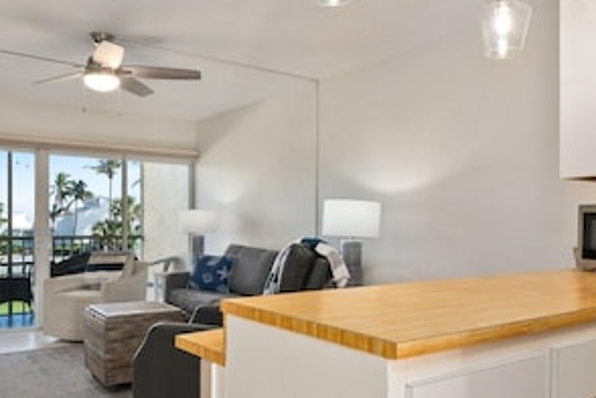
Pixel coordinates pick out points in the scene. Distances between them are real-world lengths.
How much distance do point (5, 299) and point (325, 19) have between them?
449 cm

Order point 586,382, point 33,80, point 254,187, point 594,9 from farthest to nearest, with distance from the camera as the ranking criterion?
point 254,187, point 33,80, point 594,9, point 586,382

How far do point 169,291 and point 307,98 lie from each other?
240cm

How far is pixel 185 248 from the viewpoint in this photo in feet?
23.3

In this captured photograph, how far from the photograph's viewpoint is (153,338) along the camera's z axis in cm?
283

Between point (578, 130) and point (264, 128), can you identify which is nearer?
point (578, 130)

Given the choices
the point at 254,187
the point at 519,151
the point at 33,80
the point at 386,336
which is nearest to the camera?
the point at 386,336

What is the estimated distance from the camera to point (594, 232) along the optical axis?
2.66m

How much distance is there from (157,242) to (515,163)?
4.71 meters

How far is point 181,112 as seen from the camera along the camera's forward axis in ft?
22.1

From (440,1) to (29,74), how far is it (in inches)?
142

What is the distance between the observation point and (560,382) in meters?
1.42

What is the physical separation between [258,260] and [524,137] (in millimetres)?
2622

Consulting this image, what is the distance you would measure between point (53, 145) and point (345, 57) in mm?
3420

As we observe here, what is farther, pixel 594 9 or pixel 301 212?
pixel 301 212

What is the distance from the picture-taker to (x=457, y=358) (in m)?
1.20

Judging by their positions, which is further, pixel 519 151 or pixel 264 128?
pixel 264 128

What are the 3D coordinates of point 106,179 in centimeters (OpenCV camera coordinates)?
(-224, -21, 667)

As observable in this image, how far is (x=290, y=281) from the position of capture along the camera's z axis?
3975 millimetres

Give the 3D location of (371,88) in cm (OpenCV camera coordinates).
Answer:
(62, -92, 482)

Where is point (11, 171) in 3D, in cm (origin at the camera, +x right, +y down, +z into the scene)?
(-304, -28, 605)

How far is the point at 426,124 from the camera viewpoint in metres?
4.29

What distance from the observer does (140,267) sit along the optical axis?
5741mm
